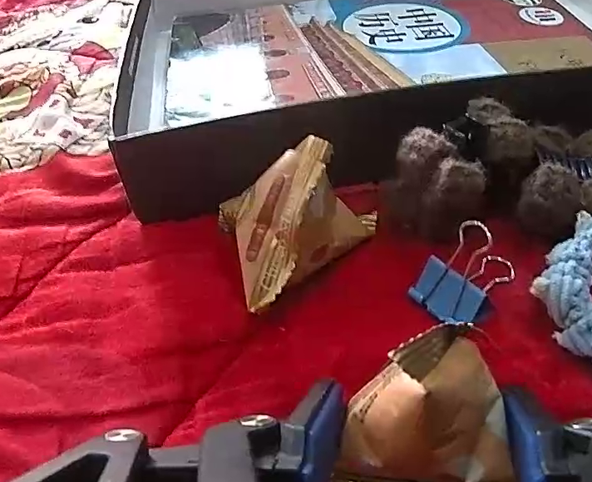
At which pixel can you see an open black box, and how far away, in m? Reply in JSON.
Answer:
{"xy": [420, 50], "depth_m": 0.333}

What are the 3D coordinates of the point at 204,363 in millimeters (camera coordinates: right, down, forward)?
(-29, 38, 190)

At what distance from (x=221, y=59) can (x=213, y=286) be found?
174 millimetres

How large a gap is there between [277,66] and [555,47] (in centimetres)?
16.2

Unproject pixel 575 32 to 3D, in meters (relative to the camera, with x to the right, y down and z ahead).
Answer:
(0.171, -0.134, 0.345)

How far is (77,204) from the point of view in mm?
260

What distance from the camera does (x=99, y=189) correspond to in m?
0.27

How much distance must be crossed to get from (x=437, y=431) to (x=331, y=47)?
0.879ft

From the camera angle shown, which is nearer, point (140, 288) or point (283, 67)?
point (140, 288)

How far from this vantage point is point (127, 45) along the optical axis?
29.3 centimetres

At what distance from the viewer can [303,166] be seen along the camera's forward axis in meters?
0.20

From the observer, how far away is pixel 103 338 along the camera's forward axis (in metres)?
0.20

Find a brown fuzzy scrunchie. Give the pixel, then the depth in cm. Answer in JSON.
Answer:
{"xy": [478, 175], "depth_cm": 19.6}

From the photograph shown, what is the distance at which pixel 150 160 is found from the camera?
8.93 inches

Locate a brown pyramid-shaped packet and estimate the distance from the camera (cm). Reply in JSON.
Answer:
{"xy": [428, 408], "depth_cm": 12.2}

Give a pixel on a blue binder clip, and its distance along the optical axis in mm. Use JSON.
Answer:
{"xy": [453, 283], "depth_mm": 196}

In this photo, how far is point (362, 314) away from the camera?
19.8 cm

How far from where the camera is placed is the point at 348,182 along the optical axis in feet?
0.81

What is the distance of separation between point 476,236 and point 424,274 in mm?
31

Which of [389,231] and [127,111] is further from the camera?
[127,111]

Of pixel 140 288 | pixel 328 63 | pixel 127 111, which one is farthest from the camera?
pixel 328 63
